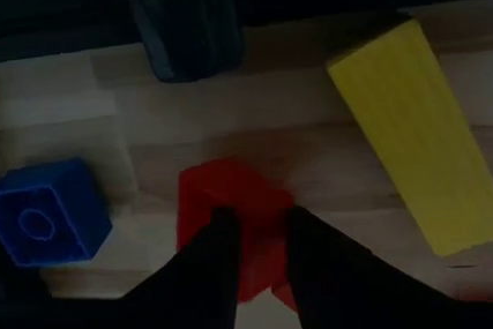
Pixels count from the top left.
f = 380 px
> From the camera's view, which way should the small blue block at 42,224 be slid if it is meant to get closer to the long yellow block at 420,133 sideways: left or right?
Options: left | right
right
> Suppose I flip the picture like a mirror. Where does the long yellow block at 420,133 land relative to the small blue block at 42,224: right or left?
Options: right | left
left
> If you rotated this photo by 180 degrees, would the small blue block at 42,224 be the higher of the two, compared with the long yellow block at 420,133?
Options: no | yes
yes
